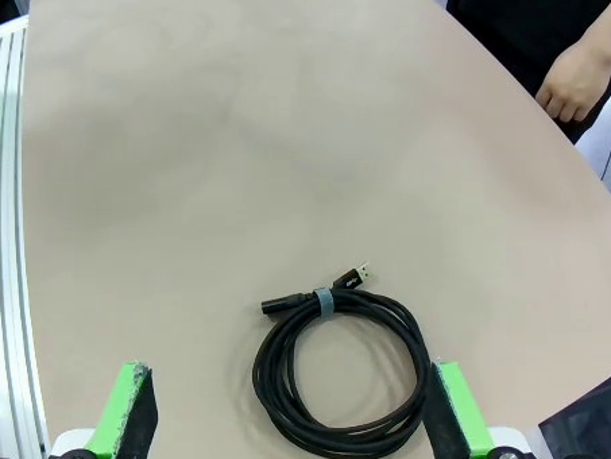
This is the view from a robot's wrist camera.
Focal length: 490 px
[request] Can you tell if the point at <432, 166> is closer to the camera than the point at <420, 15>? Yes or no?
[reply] Yes.
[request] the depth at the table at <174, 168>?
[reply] About 479 mm.
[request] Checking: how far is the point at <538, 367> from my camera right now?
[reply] About 368 mm.
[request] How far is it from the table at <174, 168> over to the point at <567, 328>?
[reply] About 404 mm.
